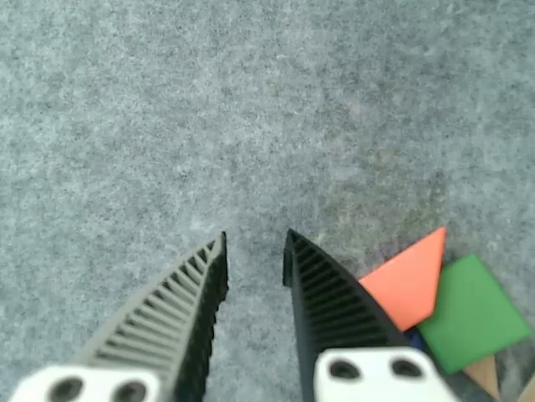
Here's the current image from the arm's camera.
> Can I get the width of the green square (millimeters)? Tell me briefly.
roughly 34 mm
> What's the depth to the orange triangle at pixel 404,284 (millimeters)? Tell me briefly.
Looks like 149 mm.
